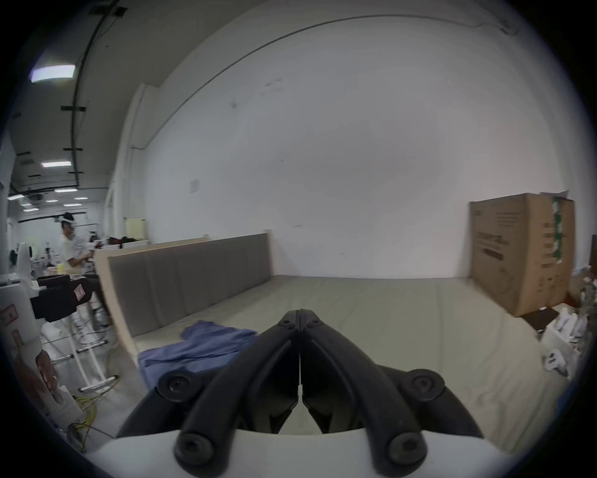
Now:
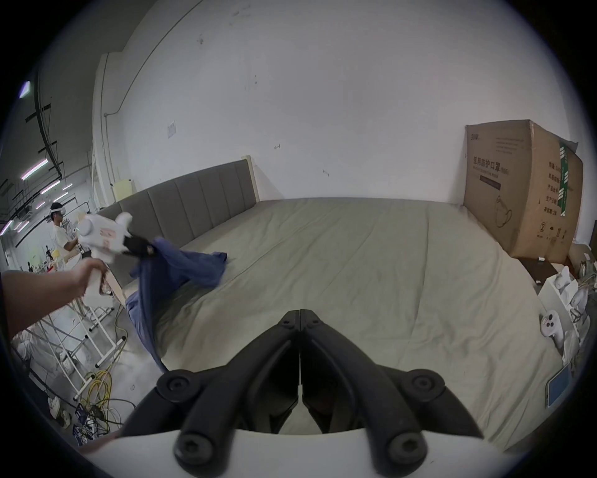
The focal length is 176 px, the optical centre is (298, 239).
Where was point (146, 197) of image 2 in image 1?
[171, 254]
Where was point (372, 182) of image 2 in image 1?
[386, 263]
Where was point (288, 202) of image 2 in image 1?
[305, 279]
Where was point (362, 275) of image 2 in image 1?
[389, 356]
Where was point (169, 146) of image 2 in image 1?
[190, 201]
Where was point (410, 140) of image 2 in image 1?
[421, 222]
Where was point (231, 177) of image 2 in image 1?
[252, 249]
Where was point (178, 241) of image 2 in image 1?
[195, 304]
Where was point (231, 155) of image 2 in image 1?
[251, 225]
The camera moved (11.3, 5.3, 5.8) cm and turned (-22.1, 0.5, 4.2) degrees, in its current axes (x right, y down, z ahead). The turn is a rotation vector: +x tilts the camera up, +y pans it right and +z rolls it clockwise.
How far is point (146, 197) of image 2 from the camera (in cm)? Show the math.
Match in image 1: (171, 254)
Lens distortion: too large to triangulate
Depth: about 62.0 cm
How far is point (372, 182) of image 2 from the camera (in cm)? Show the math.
Match in image 1: (386, 263)
Lens distortion: too large to triangulate
Depth: about 101.1 cm
